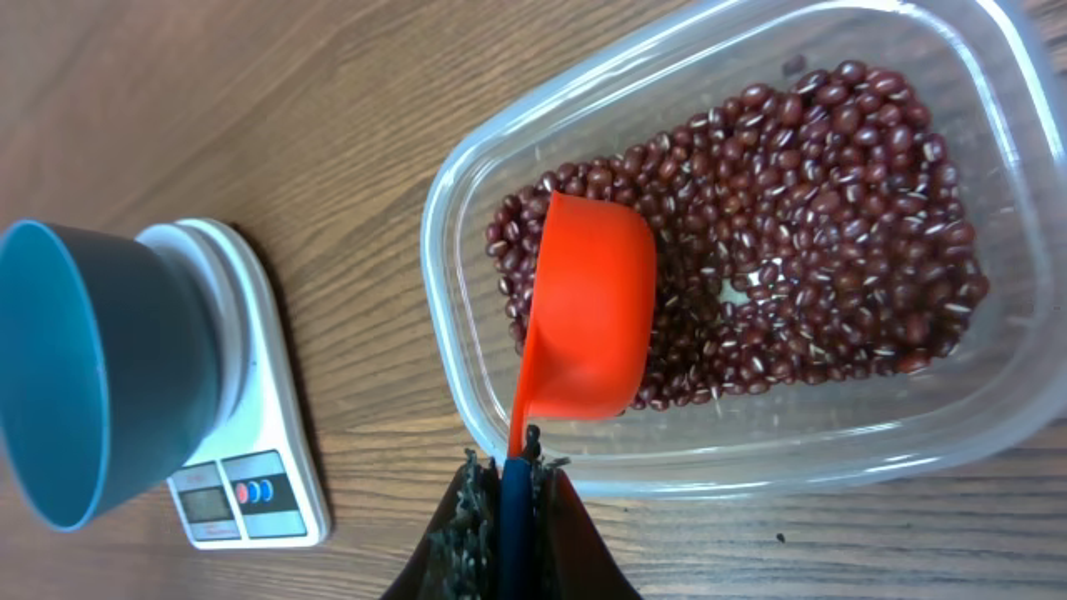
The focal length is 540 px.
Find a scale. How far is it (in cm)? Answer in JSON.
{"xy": [245, 490], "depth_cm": 34.3}
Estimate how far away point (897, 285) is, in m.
0.151
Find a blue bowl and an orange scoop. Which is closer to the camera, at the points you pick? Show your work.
Blue bowl: pixel (109, 359), depth: about 24.5 cm
Orange scoop: pixel (594, 285), depth: about 13.5 cm
Depths: 13.5 < 24.5
Closer: orange scoop
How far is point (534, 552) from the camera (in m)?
0.072
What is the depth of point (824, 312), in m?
0.165
